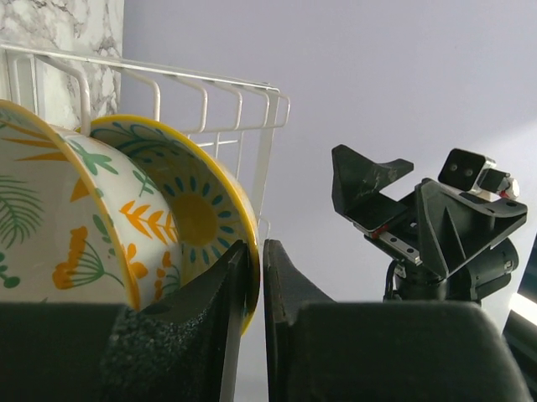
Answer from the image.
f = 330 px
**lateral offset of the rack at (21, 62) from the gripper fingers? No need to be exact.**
7 inches to the left.

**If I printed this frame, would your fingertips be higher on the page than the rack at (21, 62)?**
No.

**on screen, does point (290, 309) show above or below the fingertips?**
Below.

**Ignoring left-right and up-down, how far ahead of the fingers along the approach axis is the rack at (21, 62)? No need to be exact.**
6 inches.

